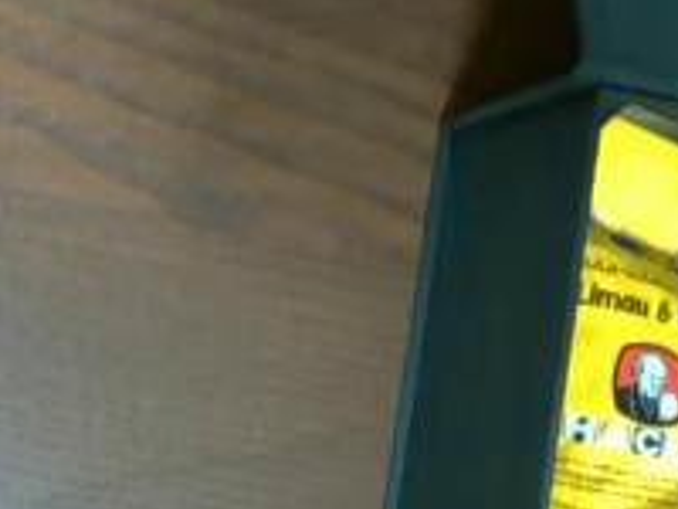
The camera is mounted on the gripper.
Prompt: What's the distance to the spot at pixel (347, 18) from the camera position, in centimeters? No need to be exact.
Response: approximately 29 cm

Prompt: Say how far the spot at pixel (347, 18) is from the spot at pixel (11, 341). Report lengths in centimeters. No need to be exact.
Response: approximately 12 cm

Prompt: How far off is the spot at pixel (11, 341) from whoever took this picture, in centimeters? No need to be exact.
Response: approximately 26 cm

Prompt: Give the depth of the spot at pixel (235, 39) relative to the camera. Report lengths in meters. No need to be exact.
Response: approximately 0.28 m

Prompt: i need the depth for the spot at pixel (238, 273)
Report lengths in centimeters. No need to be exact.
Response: approximately 28 cm

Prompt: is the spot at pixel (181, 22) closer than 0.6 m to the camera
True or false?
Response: true

